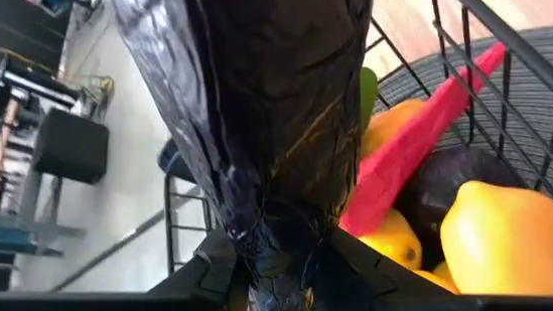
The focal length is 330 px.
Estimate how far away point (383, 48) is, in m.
0.294
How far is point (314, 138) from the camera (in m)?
0.061
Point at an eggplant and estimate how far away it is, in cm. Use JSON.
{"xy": [456, 165], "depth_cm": 17.2}
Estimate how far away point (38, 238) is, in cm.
306.6
